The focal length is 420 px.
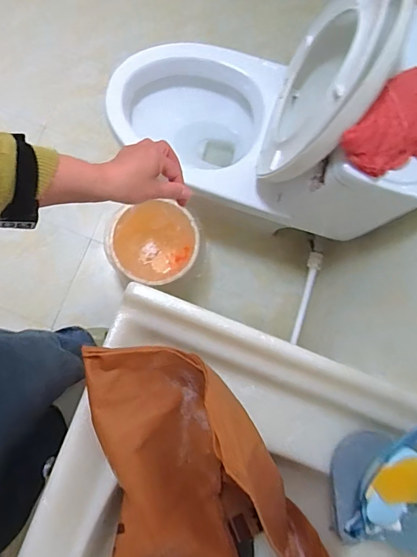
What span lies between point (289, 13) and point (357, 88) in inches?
45.35

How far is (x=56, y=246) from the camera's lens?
1349 millimetres

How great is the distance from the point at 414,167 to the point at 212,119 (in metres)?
0.642

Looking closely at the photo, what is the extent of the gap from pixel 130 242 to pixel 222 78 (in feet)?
1.846

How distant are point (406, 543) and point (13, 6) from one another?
1909 mm

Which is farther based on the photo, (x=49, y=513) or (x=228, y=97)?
(x=228, y=97)

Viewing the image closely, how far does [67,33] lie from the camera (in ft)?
4.884

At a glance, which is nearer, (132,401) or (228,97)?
(132,401)

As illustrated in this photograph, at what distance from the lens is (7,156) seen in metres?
0.337

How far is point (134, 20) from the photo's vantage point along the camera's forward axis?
1.524 meters

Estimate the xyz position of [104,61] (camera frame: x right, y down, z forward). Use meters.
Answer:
(-0.388, -0.810, 1.446)

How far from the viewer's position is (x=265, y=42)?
1.507m

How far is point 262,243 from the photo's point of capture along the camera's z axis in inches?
53.69

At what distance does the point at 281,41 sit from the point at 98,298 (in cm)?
113.8

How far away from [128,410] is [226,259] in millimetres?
921

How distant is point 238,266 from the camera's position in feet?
4.426

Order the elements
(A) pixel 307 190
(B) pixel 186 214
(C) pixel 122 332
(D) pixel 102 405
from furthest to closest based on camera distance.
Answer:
(B) pixel 186 214
(A) pixel 307 190
(C) pixel 122 332
(D) pixel 102 405

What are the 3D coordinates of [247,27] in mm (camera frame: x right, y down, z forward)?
(149, -958, 1517)

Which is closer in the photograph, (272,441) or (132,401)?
(132,401)

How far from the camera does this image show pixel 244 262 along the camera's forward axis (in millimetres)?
1353

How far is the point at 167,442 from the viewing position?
1.575 ft

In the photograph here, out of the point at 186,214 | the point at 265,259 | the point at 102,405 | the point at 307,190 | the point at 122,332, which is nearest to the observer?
the point at 102,405

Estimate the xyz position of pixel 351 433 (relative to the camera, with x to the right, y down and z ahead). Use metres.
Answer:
(0.160, 0.172, 0.531)
